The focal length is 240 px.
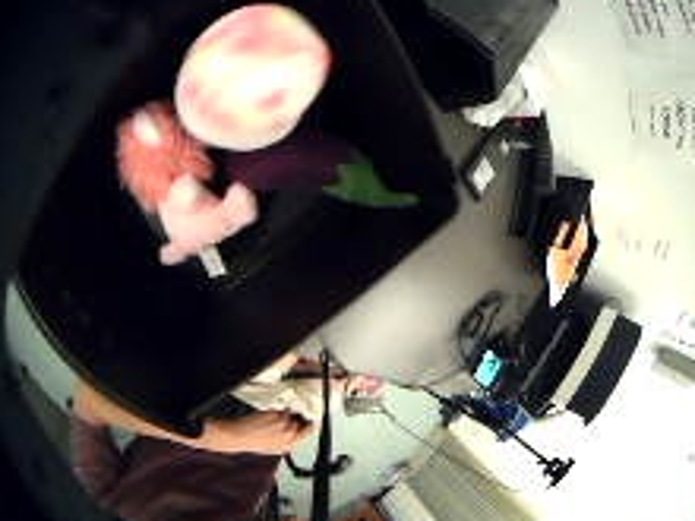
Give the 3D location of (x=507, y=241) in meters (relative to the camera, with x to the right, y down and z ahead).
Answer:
(0.362, -0.035, 0.471)

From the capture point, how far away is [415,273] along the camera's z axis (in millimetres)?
407

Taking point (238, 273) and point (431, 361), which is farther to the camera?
point (431, 361)

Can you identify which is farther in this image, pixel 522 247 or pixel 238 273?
pixel 522 247

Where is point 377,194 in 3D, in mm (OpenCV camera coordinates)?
(33, -75, 261)

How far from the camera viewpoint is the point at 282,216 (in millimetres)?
291

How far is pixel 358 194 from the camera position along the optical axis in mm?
258

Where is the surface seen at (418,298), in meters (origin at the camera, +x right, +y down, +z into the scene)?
(0.128, 0.072, 0.424)

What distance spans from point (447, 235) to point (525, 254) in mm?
294

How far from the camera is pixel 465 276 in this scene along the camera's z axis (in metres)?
0.451

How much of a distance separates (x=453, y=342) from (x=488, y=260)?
0.198 m

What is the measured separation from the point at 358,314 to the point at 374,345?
0.078 meters

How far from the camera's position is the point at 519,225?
18.46 inches

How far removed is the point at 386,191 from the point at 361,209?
40 mm

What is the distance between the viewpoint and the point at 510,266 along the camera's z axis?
0.496m

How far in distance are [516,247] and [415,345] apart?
0.337 metres

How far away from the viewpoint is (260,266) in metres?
0.289

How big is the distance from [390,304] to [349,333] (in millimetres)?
84

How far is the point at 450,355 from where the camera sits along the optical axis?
1.627ft

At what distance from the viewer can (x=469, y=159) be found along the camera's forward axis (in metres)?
0.377
